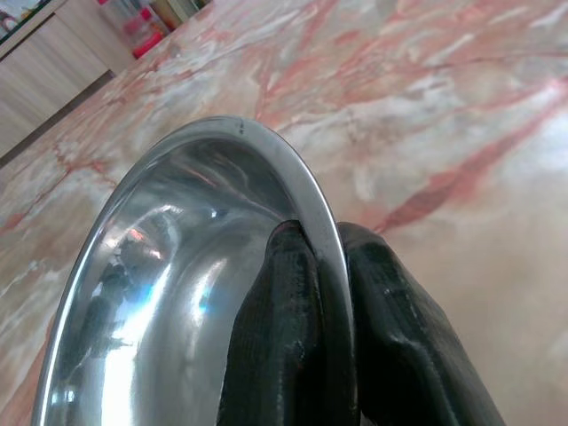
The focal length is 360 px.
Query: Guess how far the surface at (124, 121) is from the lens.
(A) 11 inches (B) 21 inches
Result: B
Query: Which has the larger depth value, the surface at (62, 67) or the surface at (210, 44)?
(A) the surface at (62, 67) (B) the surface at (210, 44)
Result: A
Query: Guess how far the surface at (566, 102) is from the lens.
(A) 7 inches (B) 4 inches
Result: A
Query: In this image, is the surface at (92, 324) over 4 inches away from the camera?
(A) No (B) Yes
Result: B
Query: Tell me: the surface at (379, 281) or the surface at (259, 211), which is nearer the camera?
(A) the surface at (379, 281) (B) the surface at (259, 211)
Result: A
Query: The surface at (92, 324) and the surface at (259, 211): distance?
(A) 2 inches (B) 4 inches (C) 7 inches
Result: B
